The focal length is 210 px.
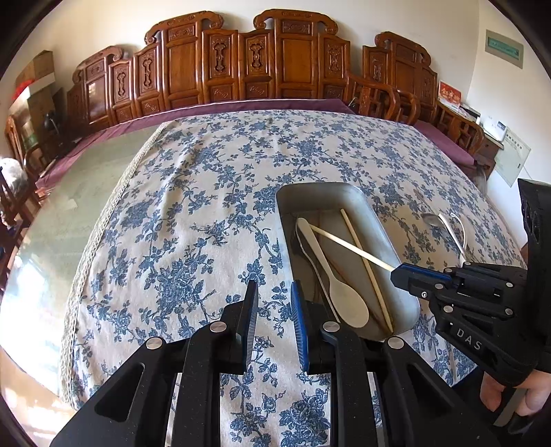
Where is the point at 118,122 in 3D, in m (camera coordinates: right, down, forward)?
(-1.096, -0.782, 1.025)

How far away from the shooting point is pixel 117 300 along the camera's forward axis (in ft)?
0.698

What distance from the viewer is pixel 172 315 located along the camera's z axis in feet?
0.685

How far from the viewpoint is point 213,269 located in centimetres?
25.3

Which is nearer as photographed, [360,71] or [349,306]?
[349,306]

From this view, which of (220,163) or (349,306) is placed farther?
(220,163)

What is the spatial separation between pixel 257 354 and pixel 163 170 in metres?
0.391

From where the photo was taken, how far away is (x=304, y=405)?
155 millimetres

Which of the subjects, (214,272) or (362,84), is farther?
(362,84)

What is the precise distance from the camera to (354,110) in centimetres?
103.1

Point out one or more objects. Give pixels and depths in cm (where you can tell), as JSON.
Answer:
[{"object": "metal tray", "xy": [320, 186], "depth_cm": 28.4}, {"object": "metal spoon", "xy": [430, 218], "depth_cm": 32.4}, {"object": "chopstick", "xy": [365, 261]}, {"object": "pale wooden spoon", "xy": [344, 296], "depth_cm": 22.2}]

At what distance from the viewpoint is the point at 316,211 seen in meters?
0.314

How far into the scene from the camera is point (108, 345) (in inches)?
6.76

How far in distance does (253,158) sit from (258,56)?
3.459ft

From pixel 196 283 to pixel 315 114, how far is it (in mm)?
643

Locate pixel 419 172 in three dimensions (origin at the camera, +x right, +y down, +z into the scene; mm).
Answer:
(363, -154, 427)

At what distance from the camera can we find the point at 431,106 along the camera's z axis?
110.7 cm

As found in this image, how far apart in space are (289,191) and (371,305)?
7.06 inches
